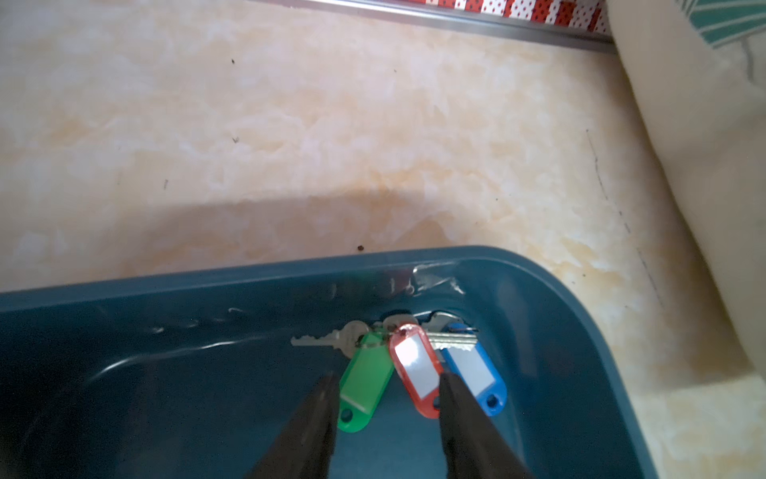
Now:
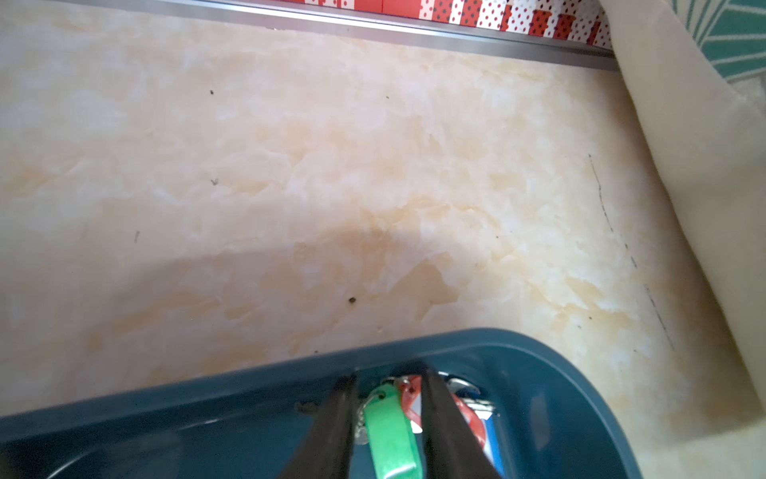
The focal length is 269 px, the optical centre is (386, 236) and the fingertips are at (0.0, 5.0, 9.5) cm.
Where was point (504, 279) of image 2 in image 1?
[502, 236]
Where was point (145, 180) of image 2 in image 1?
[173, 136]
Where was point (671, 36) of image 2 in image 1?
[662, 7]
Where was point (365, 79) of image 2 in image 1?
[374, 54]
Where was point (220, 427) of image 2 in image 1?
[236, 348]
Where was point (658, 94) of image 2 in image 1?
[651, 66]
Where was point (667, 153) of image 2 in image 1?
[659, 123]
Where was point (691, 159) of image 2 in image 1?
[681, 125]
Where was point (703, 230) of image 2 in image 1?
[692, 194]
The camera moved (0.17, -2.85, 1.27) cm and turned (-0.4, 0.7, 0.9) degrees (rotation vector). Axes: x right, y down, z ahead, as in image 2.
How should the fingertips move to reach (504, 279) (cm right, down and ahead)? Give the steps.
Match in image 1: (502, 236)
Lens distortion: small, but non-square pixels can throw off triangulation
Depth: about 17.7 cm
Right of the camera: about 7.7 cm
Down from the camera: about 2.6 cm
From the fingertips = (right, down, depth) - fingertips = (7.7, 2.6, 17.7) - (0.0, 5.0, 9.5) = (7.7, -2.4, 8.2) cm
Would closing now pinch that exact spot? no
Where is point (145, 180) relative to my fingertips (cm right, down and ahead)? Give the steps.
Match in image 1: (173, 136)
Lens distortion: small, but non-square pixels can throw off triangulation
Depth: about 15.9 cm
Right of the camera: about -14.3 cm
Down from the camera: about -3.1 cm
From the fingertips = (right, down, depth) - fingertips = (-14.3, -3.1, 15.9) - (0.0, 5.0, 9.5) = (-14.3, -8.1, 6.4) cm
Would closing now pinch that exact spot? no
